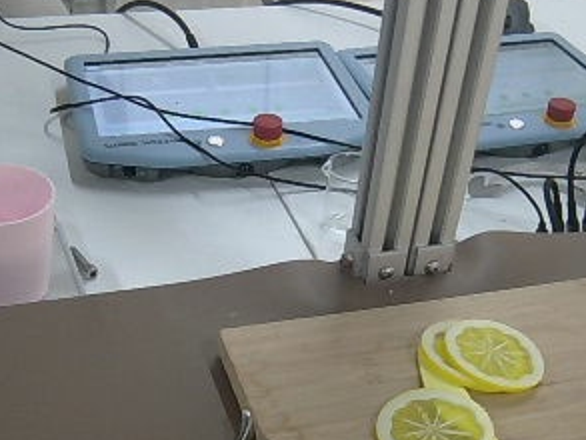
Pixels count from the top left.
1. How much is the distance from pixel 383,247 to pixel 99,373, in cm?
I get 19.4 centimetres.
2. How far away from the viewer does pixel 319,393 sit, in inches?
Roughly 19.2 inches.
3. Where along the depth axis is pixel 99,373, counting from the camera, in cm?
It's about 51.1 centimetres away.
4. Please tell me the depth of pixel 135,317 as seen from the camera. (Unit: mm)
553 millimetres from the camera.
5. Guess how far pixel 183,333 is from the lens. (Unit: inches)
It's 21.4 inches away.
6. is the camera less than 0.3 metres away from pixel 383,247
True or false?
false
